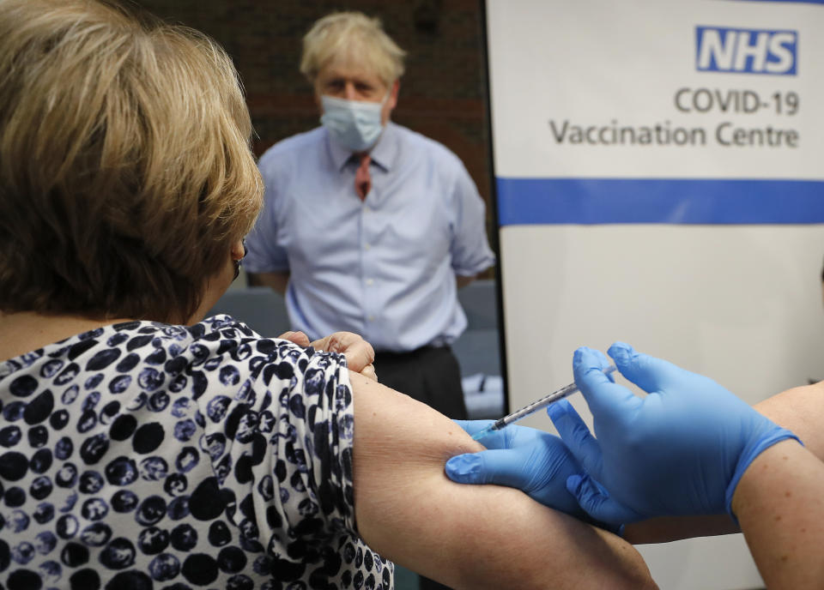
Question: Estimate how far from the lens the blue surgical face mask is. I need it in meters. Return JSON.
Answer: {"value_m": 2.3}

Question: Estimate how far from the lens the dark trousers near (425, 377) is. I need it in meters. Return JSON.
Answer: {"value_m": 2.3}

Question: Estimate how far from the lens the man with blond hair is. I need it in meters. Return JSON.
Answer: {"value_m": 2.3}

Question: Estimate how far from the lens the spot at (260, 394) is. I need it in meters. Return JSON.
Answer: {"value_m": 1.2}

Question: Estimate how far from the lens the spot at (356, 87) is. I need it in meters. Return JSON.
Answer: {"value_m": 2.3}

